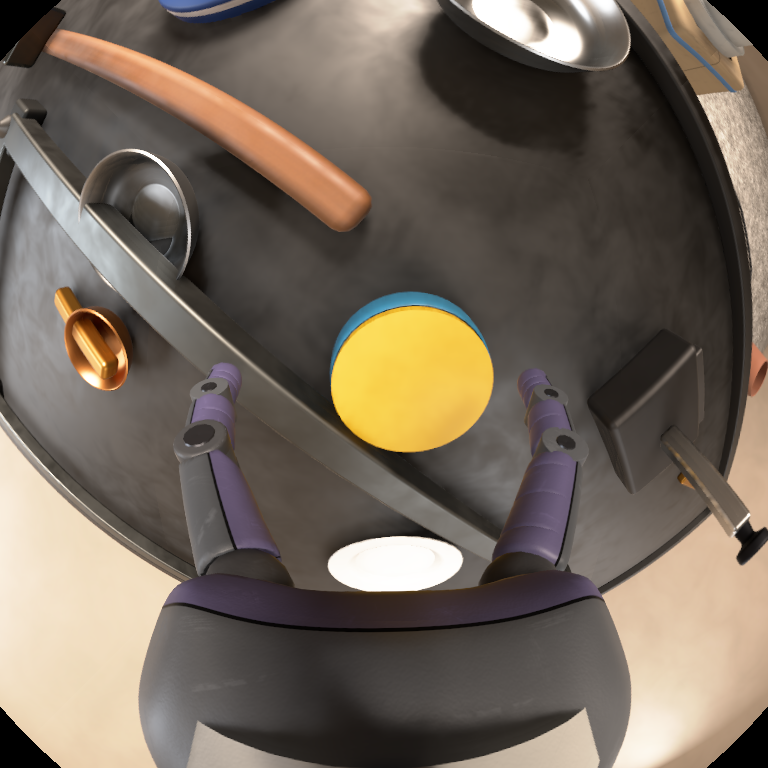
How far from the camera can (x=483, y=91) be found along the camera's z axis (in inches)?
4.82

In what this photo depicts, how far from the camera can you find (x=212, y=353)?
0.550ft

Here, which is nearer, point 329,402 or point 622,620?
point 329,402

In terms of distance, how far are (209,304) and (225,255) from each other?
0.037 m

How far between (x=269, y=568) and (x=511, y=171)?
0.230m

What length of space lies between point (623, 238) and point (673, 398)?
0.149 meters

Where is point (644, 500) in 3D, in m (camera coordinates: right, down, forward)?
(0.443, 0.198, 0.352)

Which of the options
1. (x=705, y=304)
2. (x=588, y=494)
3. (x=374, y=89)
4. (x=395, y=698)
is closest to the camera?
(x=395, y=698)

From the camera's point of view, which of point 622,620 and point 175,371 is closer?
point 175,371

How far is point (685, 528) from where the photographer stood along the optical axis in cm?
47.4

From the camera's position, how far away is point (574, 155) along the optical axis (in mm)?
140

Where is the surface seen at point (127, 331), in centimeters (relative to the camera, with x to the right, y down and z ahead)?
(-21.1, -4.3, 18.3)

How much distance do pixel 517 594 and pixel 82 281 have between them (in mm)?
354

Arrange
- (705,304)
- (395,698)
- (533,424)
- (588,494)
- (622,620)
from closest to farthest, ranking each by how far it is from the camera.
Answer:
(395,698) < (533,424) < (705,304) < (588,494) < (622,620)

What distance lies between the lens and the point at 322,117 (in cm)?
13.4

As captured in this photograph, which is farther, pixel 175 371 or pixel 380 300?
pixel 175 371

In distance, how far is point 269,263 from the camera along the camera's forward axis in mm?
181

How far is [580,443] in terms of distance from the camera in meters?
0.084

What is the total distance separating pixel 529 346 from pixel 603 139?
18.3 centimetres

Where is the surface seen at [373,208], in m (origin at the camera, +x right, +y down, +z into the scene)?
(-0.007, -0.109, 0.167)

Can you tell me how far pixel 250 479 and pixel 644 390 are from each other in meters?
0.382

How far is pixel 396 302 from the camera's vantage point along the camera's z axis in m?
0.176

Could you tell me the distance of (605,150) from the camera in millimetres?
133
